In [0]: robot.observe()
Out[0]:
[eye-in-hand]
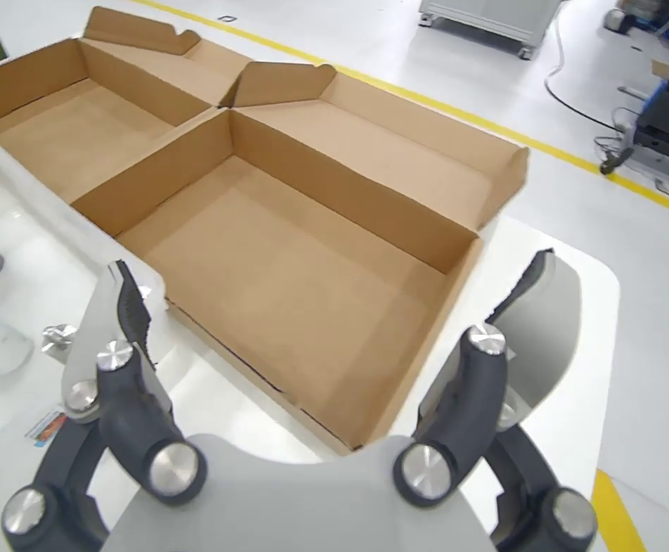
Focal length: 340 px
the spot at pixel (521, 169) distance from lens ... 37.7 centimetres
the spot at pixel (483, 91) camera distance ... 196.7 centimetres
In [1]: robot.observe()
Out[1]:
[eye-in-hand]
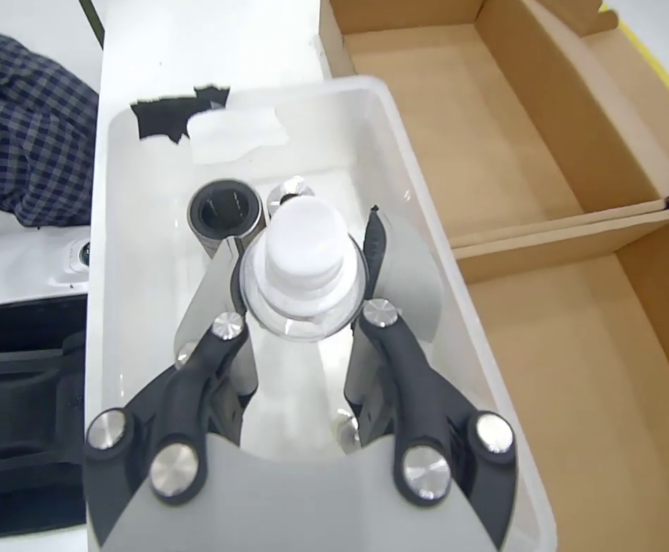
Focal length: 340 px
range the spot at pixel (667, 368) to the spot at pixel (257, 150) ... 39.1 centimetres
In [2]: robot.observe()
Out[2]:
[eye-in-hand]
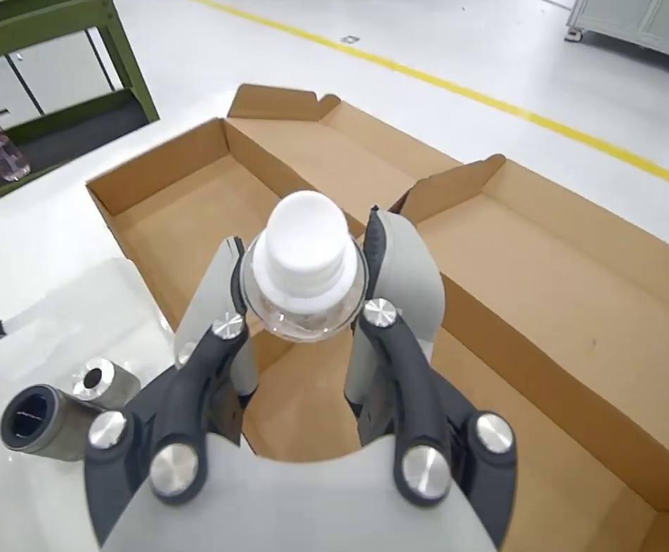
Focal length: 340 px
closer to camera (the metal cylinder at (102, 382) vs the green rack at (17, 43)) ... the metal cylinder
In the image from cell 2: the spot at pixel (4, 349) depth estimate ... 27.5 centimetres
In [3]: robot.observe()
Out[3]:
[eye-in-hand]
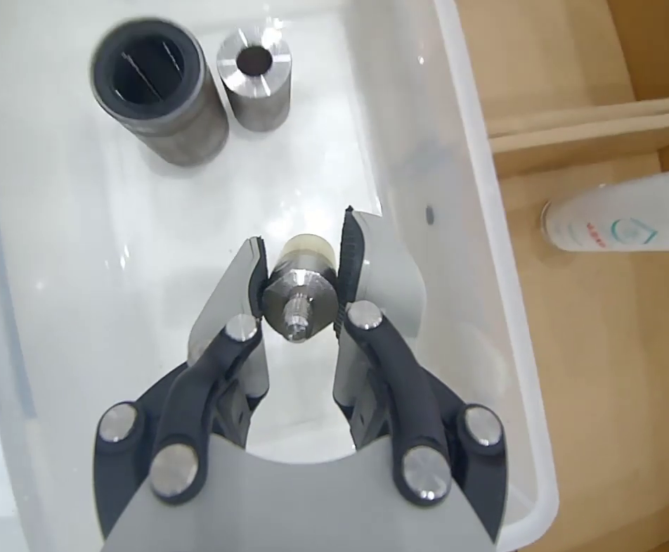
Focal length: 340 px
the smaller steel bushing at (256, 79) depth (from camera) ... 15.7 centimetres
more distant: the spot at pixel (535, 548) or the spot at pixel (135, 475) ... the spot at pixel (535, 548)
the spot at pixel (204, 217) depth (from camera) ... 20.6 centimetres
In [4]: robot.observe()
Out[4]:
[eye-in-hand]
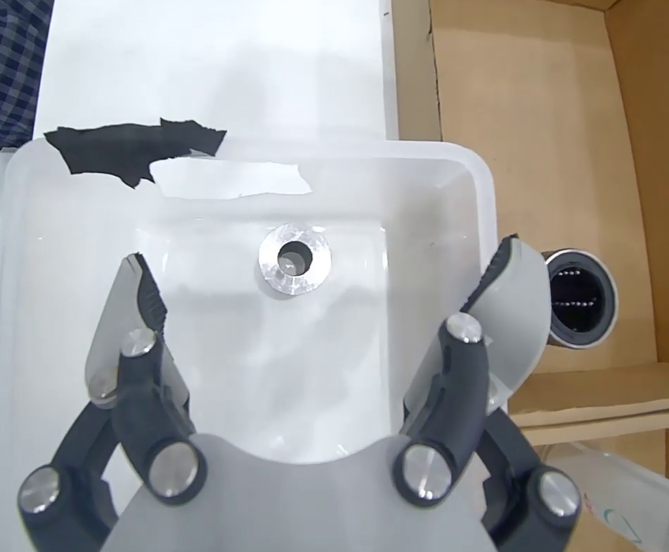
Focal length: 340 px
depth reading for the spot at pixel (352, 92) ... 23.7 centimetres
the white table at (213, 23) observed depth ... 22.3 centimetres
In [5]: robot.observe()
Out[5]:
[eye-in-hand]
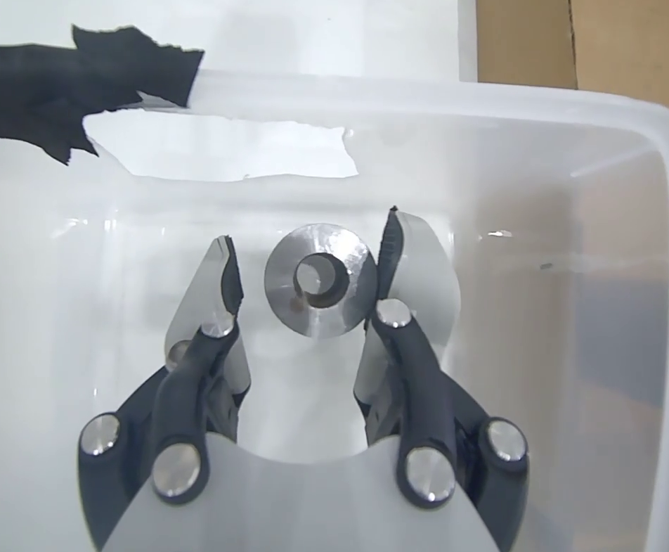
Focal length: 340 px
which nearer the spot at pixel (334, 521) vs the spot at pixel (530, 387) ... the spot at pixel (334, 521)
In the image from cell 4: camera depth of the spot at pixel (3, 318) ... 11.4 centimetres
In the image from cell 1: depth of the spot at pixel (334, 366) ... 26.7 centimetres
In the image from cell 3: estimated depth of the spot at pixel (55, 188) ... 18.9 centimetres
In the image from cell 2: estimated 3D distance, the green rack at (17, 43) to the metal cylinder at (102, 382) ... 73.5 centimetres
